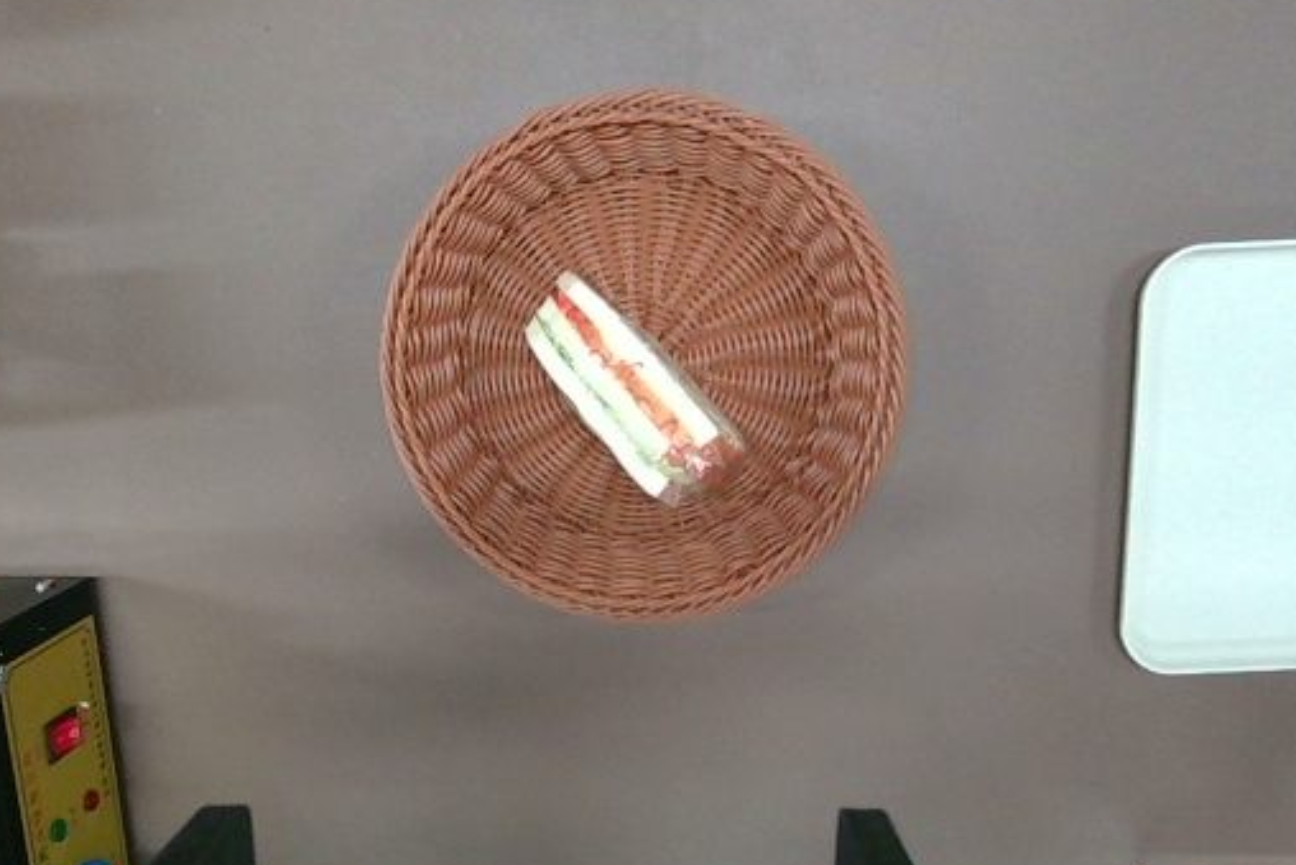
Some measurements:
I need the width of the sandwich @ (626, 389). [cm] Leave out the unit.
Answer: 5.3
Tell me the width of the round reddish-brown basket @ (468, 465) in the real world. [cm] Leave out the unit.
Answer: 29.1
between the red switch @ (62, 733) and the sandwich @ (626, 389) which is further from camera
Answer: red switch
